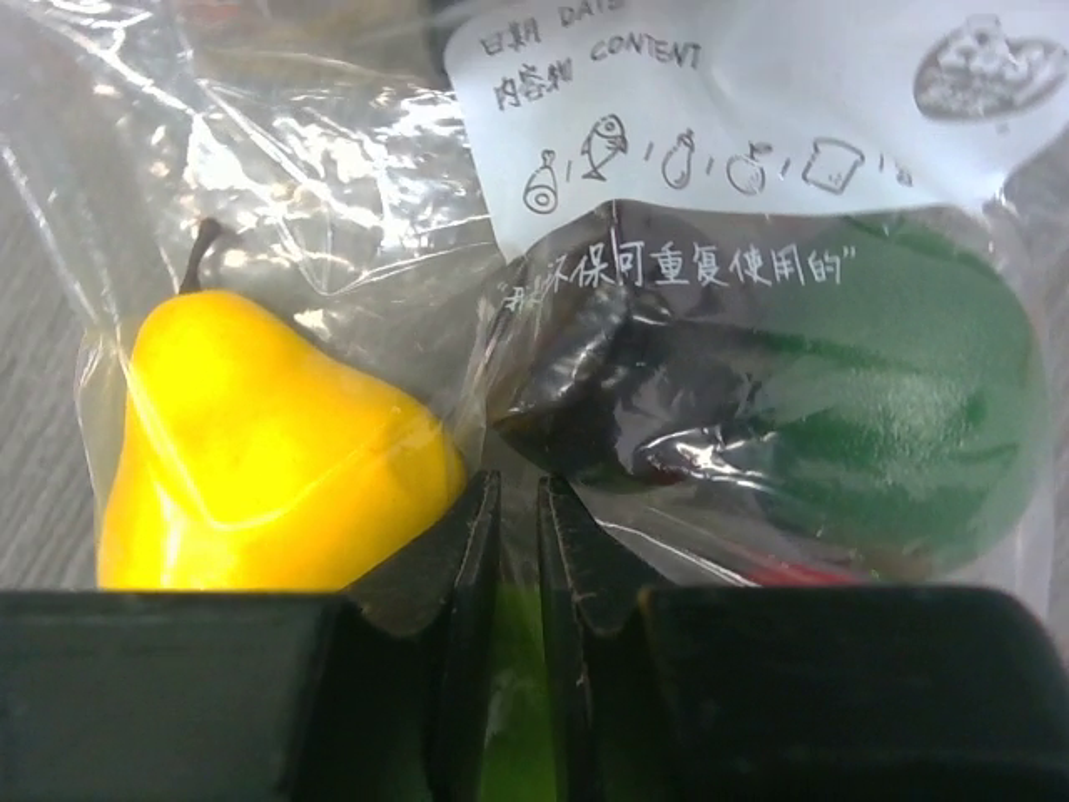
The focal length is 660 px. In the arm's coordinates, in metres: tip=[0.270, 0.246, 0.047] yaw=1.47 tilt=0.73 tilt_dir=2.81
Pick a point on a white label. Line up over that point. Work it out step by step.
White label: pixel (762, 107)
Spot straight below the gripper: (515, 487)
Gap right in the image ~ 0.046 m
Gap up in the image ~ 0.079 m
Image right, in the arm's axes = (cos(yaw), sin(yaw)) = (cos(1.47), sin(1.47)) = (0.101, 0.995)
Image up, in the arm's axes = (-sin(yaw), cos(yaw)) = (-0.995, 0.101)
Move = gap right * image right + gap up * image up = 0.046 * (0.101, 0.995) + 0.079 * (-0.995, 0.101) = (-0.074, 0.054) m
New position = tip + move = (0.270, 0.246) + (-0.074, 0.054) = (0.196, 0.300) m
Length of the move = sqrt((-0.074)**2 + 0.054**2) = 0.092 m
Lined up to begin with (within 0.02 m)? 0.092 >= 0.02, so no
